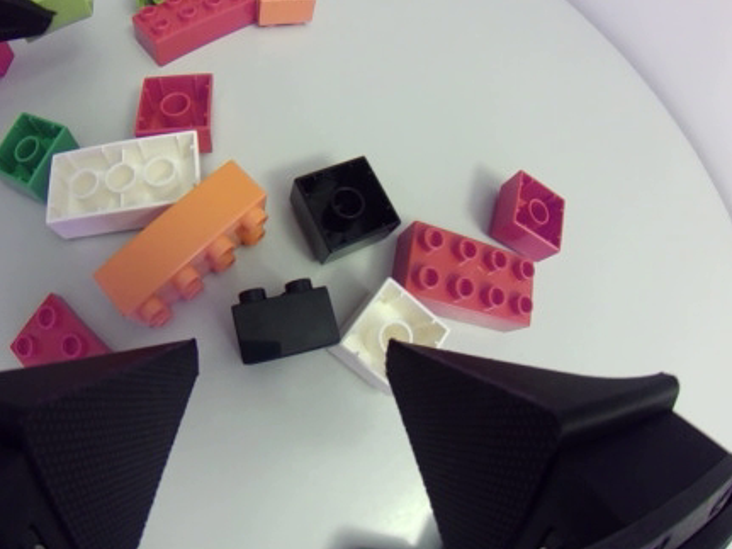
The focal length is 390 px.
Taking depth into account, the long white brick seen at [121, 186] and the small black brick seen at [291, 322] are 3in apart.
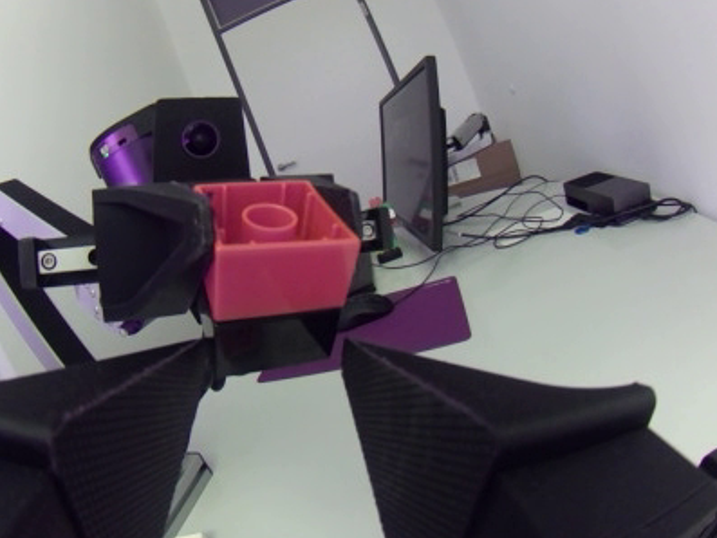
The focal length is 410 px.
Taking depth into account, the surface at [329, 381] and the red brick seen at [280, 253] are 20in apart.
